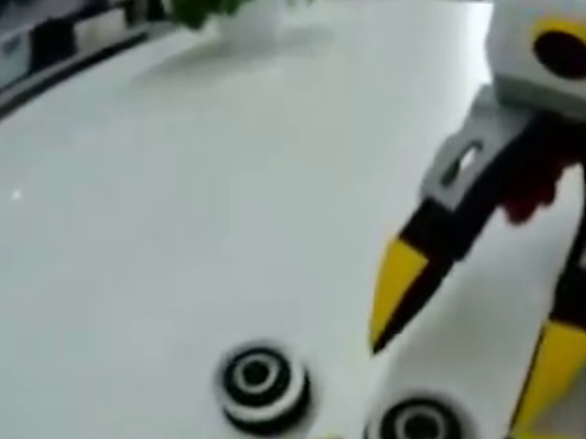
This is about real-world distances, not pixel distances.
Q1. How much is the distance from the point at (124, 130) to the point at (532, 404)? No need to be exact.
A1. I'd say 534 millimeters.

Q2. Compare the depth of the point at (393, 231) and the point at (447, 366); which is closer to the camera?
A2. The point at (447, 366) is closest.

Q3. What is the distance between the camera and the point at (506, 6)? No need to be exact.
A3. Approximately 109 millimeters.

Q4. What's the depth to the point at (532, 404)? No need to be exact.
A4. The depth is 113 millimeters.

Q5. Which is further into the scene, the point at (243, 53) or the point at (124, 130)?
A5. The point at (243, 53) is further away.

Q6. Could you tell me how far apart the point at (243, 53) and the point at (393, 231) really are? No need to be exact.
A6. roughly 614 millimeters

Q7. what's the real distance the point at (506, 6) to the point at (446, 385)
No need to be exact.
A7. About 163 millimeters, straight-line.

